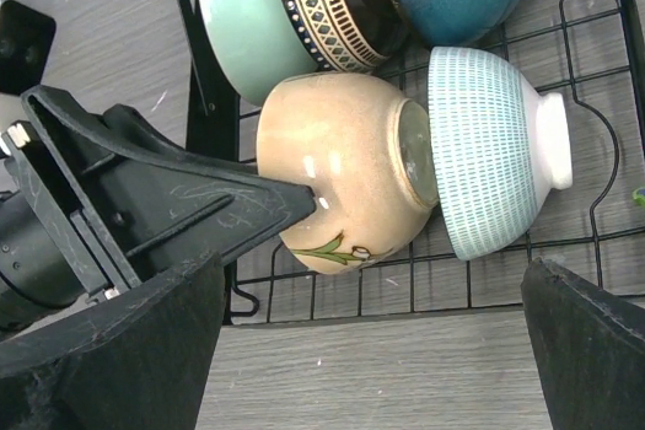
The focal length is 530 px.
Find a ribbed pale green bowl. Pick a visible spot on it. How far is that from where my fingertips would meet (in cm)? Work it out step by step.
Where the fingertips would meet: at (372, 269), depth ~ 14.9 cm
Ribbed pale green bowl: at (483, 155), depth ~ 22.9 cm
Ahead = object depth - fingertip depth = 22.9 - 14.9 = 8.0 cm
Right of the fingertips ~ 4.6 cm
Down from the fingertips ~ -3.9 cm
Total distance = sqrt(ahead**2 + right**2 + down**2) = sqrt(8.0**2 + 4.6**2 + (-3.9)**2) = 10.0 cm
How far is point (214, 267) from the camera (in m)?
0.142
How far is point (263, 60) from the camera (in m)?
0.328
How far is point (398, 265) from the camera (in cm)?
35.2
